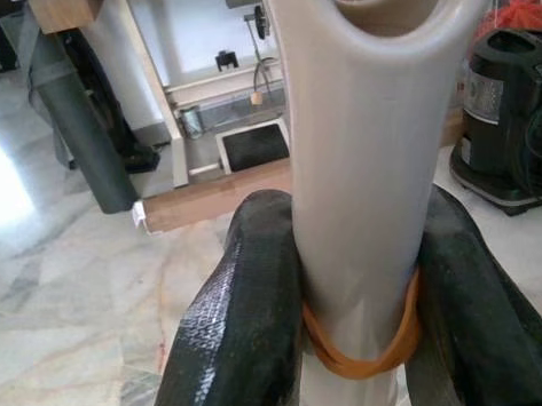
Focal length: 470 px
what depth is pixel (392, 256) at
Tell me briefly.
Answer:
The depth is 0.07 m.
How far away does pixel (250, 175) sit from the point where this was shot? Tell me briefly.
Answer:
Around 1.36 m.
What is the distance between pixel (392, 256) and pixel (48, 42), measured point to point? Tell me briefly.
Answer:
Approximately 1.37 m.
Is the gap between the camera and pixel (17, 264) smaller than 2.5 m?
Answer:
yes
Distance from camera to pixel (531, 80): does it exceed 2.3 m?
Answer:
no
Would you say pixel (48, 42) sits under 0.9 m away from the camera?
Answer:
no
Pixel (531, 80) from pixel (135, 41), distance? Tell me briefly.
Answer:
Roughly 1.06 m in a straight line.
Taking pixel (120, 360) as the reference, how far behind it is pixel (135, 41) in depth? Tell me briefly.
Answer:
Pixel (135, 41) is farther by 0.31 m.
